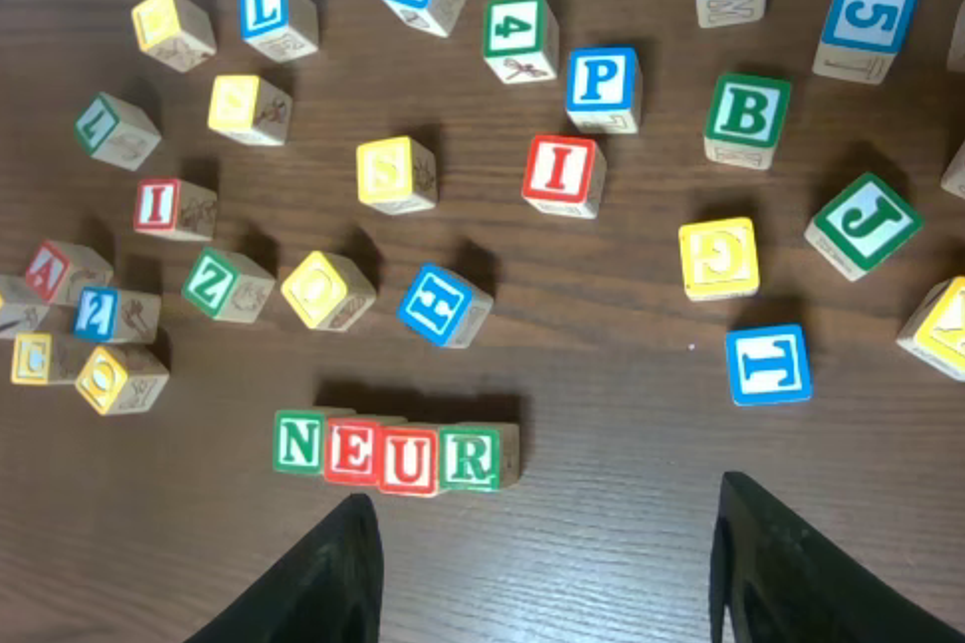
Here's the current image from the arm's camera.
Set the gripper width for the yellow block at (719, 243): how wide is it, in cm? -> The breadth of the yellow block at (719, 243) is about 2.9 cm.
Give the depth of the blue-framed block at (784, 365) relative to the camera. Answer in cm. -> Judging by eye, the blue-framed block at (784, 365) is 25.8 cm from the camera.
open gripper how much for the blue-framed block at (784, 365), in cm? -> Width-wise, the blue-framed block at (784, 365) comes in at 3.1 cm.
